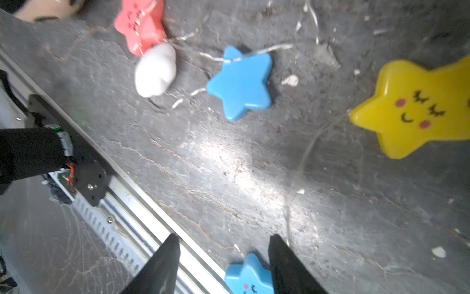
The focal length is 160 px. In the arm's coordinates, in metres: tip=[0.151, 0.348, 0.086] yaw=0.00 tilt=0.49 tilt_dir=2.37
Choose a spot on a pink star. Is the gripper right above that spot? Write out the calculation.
Pink star: pixel (137, 22)
Where the gripper would land: (254, 192)
Gap right in the picture ≈ -0.118 m
Gap up in the picture ≈ 0.155 m
Picture right, in the arm's axes = (cos(yaw), sin(yaw)) = (cos(0.00), sin(0.00)) = (1.000, 0.000)
Picture up, in the arm's axes = (-sin(yaw), cos(yaw)) = (0.000, 1.000)
Move = gap right · picture right + gap up · picture up = -0.118 · (1.000, 0.000) + 0.155 · (0.000, 1.000) = (-0.118, 0.155) m
Target = tip + move = (0.151, 0.348) + (-0.118, 0.155) = (0.033, 0.503) m
Distance to move = √((-0.118)² + 0.155²) = 0.195 m
Lined up (within 0.02 m)? 0.195 ≥ 0.02, so no
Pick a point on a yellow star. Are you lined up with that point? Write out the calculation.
Yellow star: pixel (417, 110)
Where the gripper would land: (254, 192)
Gap right in the picture ≈ 0.101 m
Gap up in the picture ≈ 0.071 m
Picture right, in the arm's axes = (cos(yaw), sin(yaw)) = (cos(0.00), sin(0.00)) = (1.000, 0.000)
Picture up, in the arm's axes = (-sin(yaw), cos(yaw)) = (0.000, 1.000)
Move = gap right · picture right + gap up · picture up = 0.101 · (1.000, 0.000) + 0.071 · (0.000, 1.000) = (0.101, 0.071) m
Target = tip + move = (0.151, 0.348) + (0.101, 0.071) = (0.252, 0.419) m
Distance to move = √(0.101² + 0.071²) = 0.123 m
Lined up (within 0.02 m)? 0.123 ≥ 0.02, so no
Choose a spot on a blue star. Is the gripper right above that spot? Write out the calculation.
Blue star: pixel (237, 85)
Where the gripper would land: (254, 192)
Gap right in the picture ≈ -0.014 m
Gap up in the picture ≈ 0.093 m
Picture right, in the arm's axes = (cos(yaw), sin(yaw)) = (cos(0.00), sin(0.00)) = (1.000, 0.000)
Picture up, in the arm's axes = (-sin(yaw), cos(yaw)) = (0.000, 1.000)
Move = gap right · picture right + gap up · picture up = -0.014 · (1.000, 0.000) + 0.093 · (0.000, 1.000) = (-0.014, 0.093) m
Target = tip + move = (0.151, 0.348) + (-0.014, 0.093) = (0.137, 0.441) m
Distance to move = √((-0.014)² + 0.093²) = 0.094 m
Lined up (within 0.02 m)? 0.094 ≥ 0.02, so no
